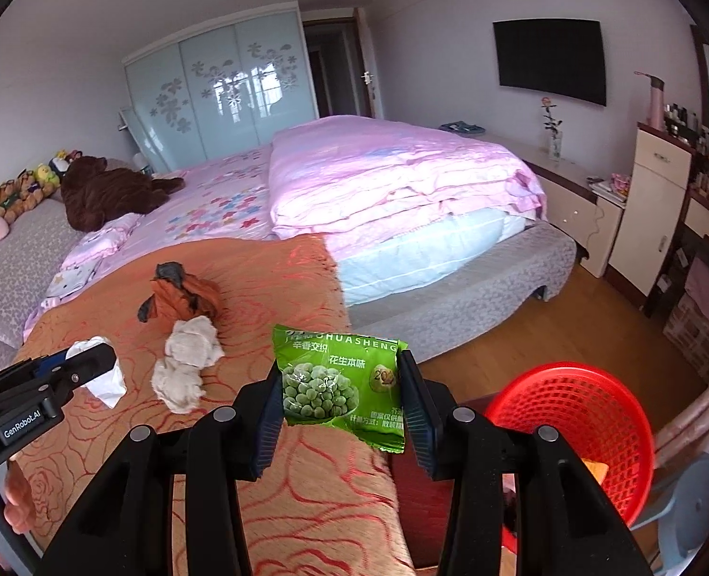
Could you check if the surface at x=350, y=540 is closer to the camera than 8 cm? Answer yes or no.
no

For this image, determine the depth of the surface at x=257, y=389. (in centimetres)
8.9 cm

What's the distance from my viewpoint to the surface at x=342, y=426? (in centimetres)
10.1 cm

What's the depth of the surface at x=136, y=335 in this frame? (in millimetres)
280 mm

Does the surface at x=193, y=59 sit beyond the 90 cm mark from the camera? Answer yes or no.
yes

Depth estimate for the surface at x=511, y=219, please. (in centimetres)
85.6 cm

